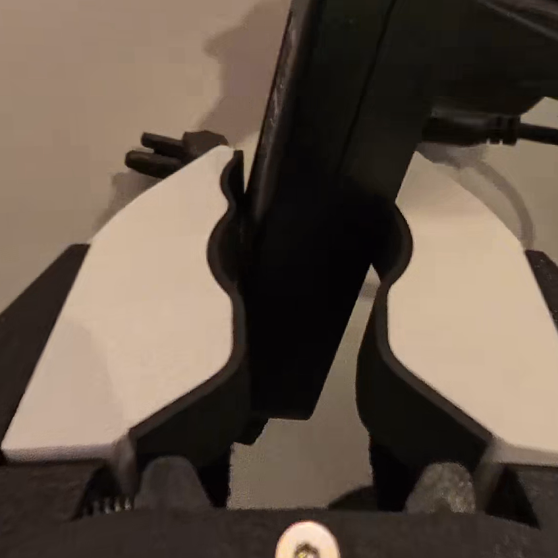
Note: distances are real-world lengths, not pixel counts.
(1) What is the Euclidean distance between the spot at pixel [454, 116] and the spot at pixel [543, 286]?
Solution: 4.5 inches
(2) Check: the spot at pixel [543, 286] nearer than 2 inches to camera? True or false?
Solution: false
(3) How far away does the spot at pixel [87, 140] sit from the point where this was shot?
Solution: 10.0 inches
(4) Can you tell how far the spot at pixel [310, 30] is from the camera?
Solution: 2.9 inches
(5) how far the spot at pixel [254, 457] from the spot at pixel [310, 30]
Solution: 9.5 inches
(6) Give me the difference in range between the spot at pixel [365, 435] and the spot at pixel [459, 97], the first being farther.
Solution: 8.0 inches
